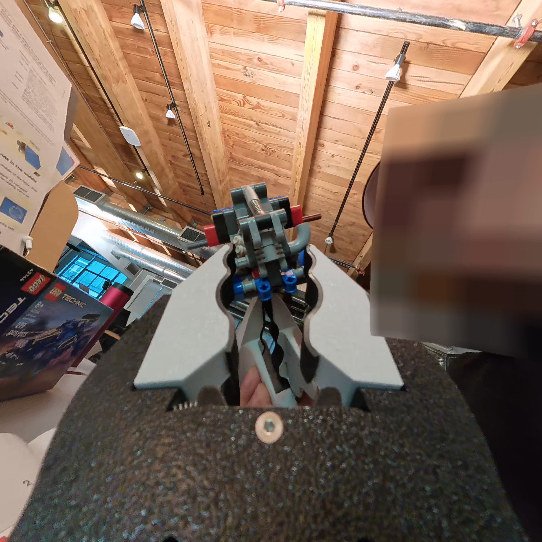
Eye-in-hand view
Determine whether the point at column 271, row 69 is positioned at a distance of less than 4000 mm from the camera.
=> yes
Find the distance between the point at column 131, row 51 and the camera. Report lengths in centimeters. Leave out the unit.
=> 263.4
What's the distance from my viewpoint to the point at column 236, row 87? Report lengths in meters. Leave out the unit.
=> 2.475
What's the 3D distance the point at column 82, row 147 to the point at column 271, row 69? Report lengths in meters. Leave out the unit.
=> 4.313
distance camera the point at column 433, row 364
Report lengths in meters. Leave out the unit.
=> 0.068
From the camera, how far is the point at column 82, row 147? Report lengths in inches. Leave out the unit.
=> 174.2
